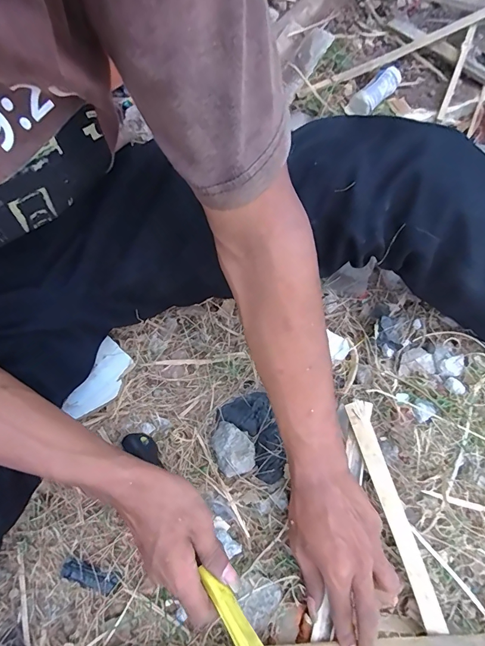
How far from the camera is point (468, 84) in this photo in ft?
2.073

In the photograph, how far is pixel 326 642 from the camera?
12.72 inches

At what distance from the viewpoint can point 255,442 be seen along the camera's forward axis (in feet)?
1.370

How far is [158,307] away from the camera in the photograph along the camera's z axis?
439 mm

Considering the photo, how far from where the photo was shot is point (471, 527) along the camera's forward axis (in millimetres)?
383

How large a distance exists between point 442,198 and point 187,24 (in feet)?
0.884

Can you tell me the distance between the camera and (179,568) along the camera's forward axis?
0.273 m

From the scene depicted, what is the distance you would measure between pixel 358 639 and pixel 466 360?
31.2cm

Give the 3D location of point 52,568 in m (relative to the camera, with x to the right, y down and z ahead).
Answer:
(-0.192, 0.249, 0.358)

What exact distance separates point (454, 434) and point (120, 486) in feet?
1.169

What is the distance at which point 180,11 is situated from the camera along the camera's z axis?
185 mm

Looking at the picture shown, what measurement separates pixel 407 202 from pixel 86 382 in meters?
0.383

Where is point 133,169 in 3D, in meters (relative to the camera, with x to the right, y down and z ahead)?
(-0.100, -0.140, 0.357)

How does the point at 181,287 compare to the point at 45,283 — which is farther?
the point at 181,287

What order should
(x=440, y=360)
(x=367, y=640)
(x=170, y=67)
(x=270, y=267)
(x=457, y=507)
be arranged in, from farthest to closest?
1. (x=440, y=360)
2. (x=457, y=507)
3. (x=367, y=640)
4. (x=270, y=267)
5. (x=170, y=67)

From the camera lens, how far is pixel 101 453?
29.4 cm

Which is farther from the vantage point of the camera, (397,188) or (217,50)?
(397,188)

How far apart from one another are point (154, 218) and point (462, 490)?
43.3 centimetres

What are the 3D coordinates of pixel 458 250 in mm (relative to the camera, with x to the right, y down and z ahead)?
(205, -67, 373)

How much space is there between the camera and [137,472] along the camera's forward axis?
0.297 meters

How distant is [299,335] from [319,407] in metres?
0.069

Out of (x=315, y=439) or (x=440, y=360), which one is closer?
(x=315, y=439)

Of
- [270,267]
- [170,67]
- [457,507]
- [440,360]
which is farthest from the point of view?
[440,360]
